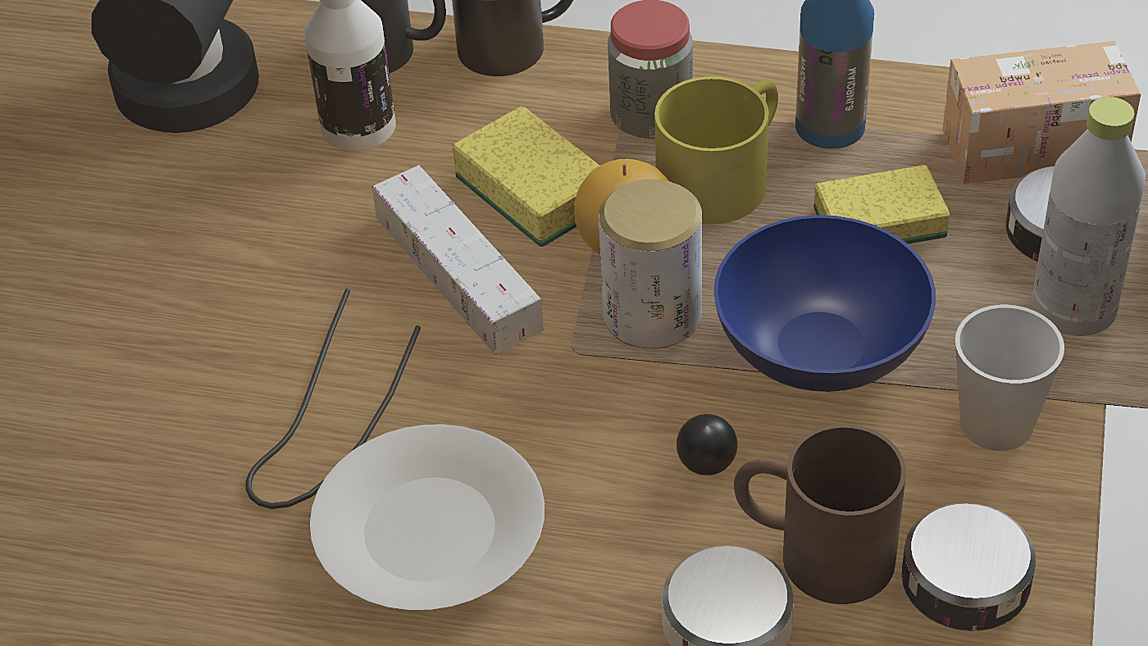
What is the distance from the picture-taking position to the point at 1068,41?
9.587ft

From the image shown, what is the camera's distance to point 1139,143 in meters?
2.768

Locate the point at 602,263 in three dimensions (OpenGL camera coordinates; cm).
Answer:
(2.1, 4.3, -150.2)

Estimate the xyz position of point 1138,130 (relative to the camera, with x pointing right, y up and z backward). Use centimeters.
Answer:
(76.1, 25.9, -278.6)

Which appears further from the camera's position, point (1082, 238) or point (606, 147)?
point (606, 147)

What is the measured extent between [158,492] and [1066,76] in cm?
76.2

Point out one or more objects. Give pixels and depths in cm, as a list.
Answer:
- jar (646, 61): 163.5 cm
- bottle (1090, 224): 144.4 cm

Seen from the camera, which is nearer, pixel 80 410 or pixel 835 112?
pixel 80 410

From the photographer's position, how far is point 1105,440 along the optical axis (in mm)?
2418

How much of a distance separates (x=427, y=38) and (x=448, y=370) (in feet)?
1.179

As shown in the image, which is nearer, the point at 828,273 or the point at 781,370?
the point at 781,370

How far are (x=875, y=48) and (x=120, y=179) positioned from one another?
58.97 inches

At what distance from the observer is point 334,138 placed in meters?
1.699

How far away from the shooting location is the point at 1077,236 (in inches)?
57.32

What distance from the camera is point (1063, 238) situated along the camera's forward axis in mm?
1466

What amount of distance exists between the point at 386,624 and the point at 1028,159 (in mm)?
639

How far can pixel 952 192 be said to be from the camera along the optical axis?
5.369 ft

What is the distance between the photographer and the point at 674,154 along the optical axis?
158.5 centimetres
